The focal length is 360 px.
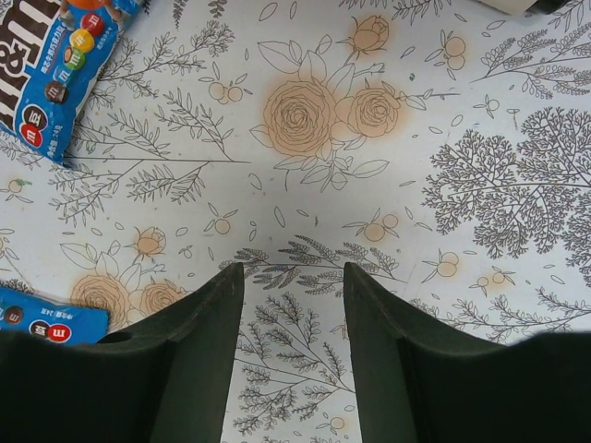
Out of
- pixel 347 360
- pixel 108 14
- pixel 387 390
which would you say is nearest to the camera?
pixel 387 390

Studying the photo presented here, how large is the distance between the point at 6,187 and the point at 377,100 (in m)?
0.229

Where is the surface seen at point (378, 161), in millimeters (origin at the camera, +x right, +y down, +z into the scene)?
(46, -35, 202)

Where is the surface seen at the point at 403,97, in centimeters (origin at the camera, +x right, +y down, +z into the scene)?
(5.8, -6.9, 19.5)

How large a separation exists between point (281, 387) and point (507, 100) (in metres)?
0.215

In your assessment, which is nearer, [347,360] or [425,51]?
[425,51]

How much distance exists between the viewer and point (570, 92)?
0.616 ft

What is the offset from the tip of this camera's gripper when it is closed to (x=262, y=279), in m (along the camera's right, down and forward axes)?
(-0.019, 0.013, 0.071)

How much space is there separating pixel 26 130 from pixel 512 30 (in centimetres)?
26.0

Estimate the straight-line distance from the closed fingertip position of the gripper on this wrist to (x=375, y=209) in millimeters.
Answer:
80

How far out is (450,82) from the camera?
19.1cm

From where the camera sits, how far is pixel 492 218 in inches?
7.99

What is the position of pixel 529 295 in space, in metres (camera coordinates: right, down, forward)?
(0.136, 0.041, 0.210)

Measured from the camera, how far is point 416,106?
0.195 m

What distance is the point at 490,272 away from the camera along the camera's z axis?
209mm

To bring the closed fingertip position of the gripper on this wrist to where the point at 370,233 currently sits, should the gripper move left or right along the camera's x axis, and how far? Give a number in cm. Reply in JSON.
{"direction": "right", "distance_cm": 4.5}

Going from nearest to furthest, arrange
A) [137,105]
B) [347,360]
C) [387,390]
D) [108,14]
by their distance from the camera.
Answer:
[387,390]
[108,14]
[137,105]
[347,360]

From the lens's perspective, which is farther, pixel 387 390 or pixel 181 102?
pixel 181 102

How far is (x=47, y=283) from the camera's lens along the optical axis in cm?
23.3

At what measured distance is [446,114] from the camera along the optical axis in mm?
195

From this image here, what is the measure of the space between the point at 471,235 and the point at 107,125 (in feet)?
0.721

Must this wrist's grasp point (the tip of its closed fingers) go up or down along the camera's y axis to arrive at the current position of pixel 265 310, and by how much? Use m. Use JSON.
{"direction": "down", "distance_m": 0.033}

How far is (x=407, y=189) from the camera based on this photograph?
0.204 m

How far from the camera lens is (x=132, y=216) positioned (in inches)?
8.64

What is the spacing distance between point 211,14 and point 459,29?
0.131 metres

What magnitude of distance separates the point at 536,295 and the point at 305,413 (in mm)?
159

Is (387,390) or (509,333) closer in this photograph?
(387,390)
